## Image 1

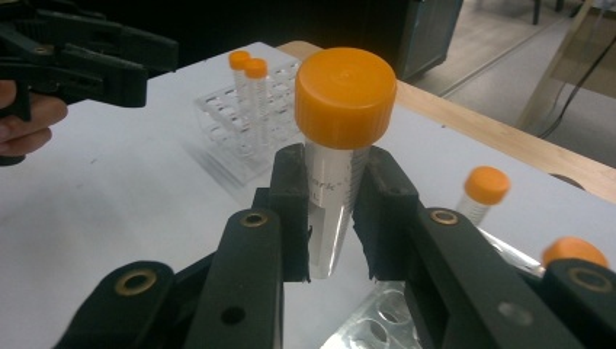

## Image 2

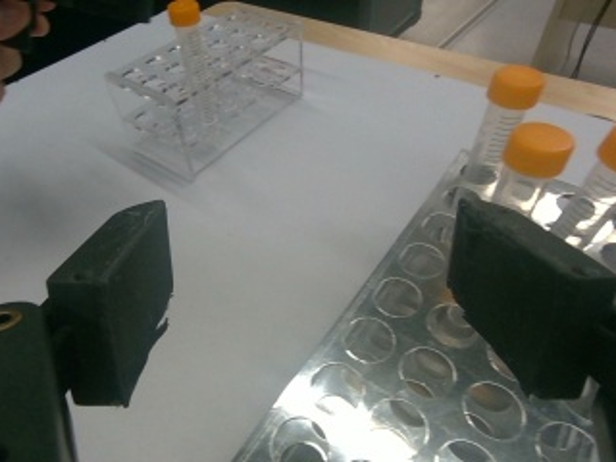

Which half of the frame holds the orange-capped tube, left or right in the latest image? right
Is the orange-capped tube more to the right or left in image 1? right
